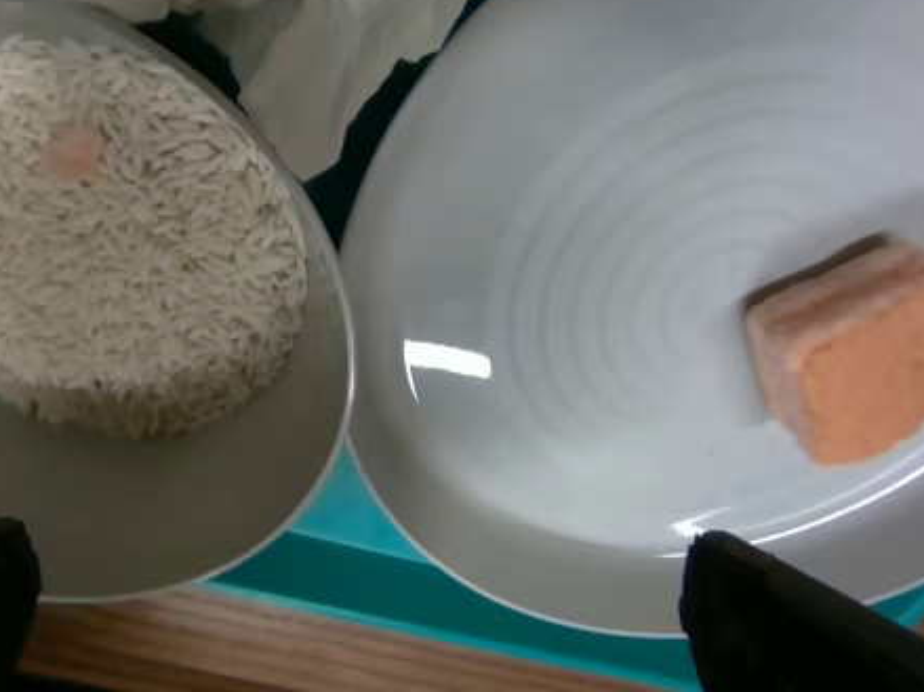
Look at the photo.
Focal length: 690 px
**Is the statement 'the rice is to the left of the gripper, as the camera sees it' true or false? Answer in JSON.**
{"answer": "true"}

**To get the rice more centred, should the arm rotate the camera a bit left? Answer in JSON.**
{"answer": "yes"}

